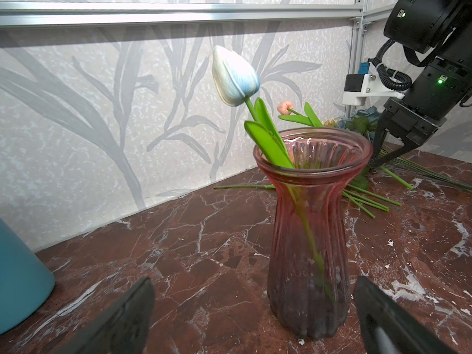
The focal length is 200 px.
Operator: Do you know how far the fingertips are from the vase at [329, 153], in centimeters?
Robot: approx. 15.4 cm
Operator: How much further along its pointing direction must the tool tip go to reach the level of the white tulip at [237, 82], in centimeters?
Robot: approx. 10.7 cm
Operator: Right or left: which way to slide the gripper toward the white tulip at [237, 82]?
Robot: left
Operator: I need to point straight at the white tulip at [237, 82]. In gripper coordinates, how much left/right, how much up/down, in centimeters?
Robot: 1.2 cm to the left and 7.6 cm up
